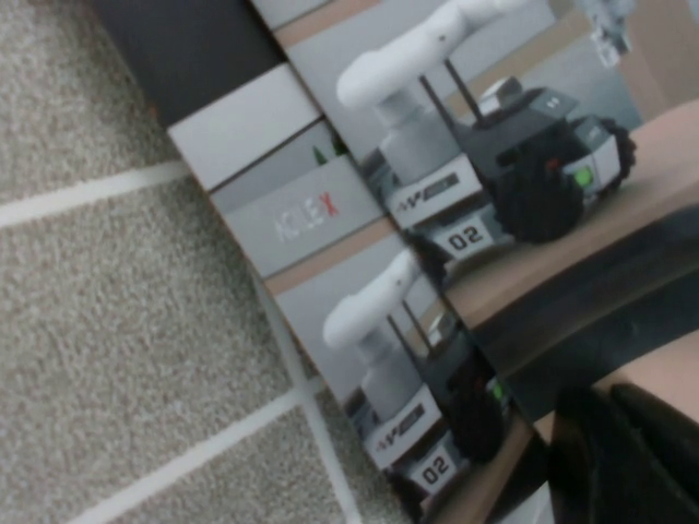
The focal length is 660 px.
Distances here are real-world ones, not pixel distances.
Going straight from the spot at pixel (333, 495) to the spot at pixel (75, 134) covers 58mm.
The range from the camera to the spot at pixel (648, 476) is 81mm.
Looking through the camera, the spot at pixel (70, 84) is about 76mm away.
Measured point to point, the spot at pixel (86, 186) and the spot at pixel (534, 210) are 60mm apart.
In camera coordinates, the spot at pixel (635, 247) has a depth of 101mm.
The z-distance from the camera to the spot at pixel (333, 495) is 93mm.
